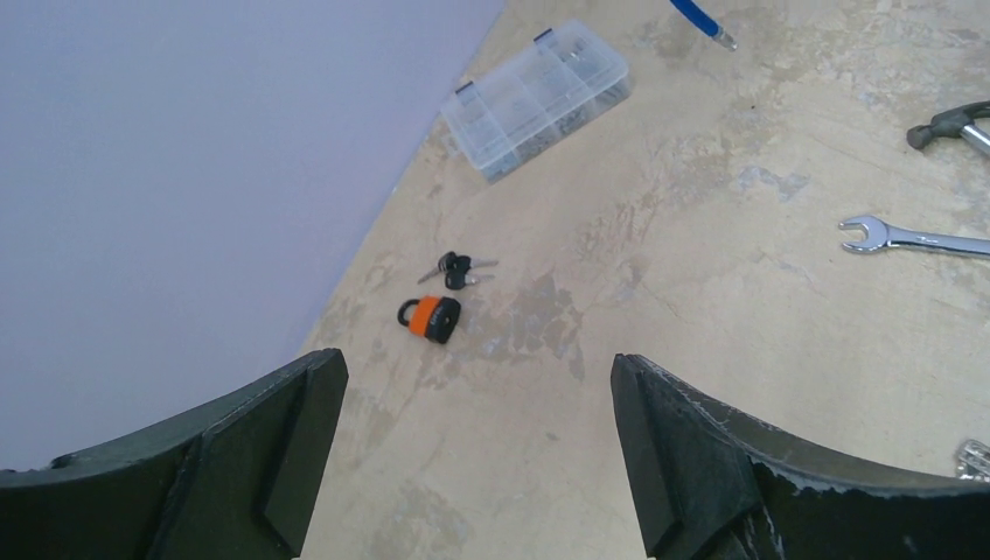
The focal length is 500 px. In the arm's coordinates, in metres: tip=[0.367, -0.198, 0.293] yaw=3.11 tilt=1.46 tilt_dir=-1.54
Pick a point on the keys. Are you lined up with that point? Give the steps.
Keys: at (459, 268)
Where the gripper would land, going straight down: (656, 517)
Gap right in the picture ≈ -0.161 m
Gap up in the picture ≈ 0.254 m
Picture right, in the arm's axes = (cos(yaw), sin(yaw)) = (cos(3.11), sin(3.11)) = (-1.000, 0.032)
Picture up, in the arm's axes = (-sin(yaw), cos(yaw)) = (-0.032, -1.000)
Move = gap right * picture right + gap up * picture up = -0.161 * (-1.000, 0.032) + 0.254 * (-0.032, -1.000) = (0.153, -0.259) m
Target = tip + move = (0.367, -0.198) + (0.153, -0.259) = (0.520, -0.457) m
Length of the move = sqrt(0.153^2 + (-0.259)^2) = 0.301 m
Lined up (within 0.02 m)? 0.301 >= 0.02, so no
